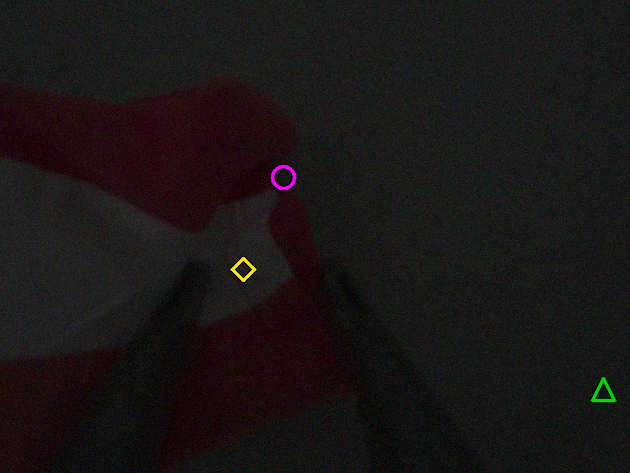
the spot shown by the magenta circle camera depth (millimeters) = 110
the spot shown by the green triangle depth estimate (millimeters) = 100
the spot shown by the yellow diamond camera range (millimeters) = 98
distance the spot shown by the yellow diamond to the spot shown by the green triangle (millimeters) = 112
